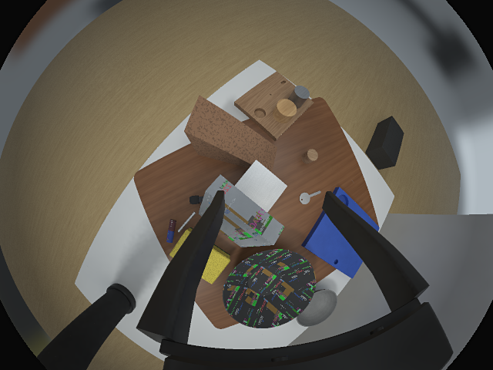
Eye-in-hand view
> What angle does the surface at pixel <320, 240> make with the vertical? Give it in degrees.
approximately 90 deg
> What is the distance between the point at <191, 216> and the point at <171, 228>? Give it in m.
approximately 0.051 meters
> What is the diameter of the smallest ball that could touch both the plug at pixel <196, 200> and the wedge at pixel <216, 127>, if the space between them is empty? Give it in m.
approximately 0.083 meters
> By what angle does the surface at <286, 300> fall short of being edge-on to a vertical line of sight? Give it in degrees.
approximately 44 deg
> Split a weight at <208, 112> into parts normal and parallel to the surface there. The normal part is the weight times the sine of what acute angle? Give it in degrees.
approximately 52 deg
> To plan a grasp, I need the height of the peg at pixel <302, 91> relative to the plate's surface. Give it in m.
approximately 0.047 meters
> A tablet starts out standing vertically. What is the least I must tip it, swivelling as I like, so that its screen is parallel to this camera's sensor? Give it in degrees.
approximately 81 deg
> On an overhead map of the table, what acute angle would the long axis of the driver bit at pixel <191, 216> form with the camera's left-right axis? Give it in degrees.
approximately 49 deg
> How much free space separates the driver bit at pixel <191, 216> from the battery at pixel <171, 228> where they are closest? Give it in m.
approximately 0.006 meters
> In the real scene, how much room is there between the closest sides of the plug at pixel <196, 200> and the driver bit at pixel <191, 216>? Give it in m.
approximately 0.015 meters
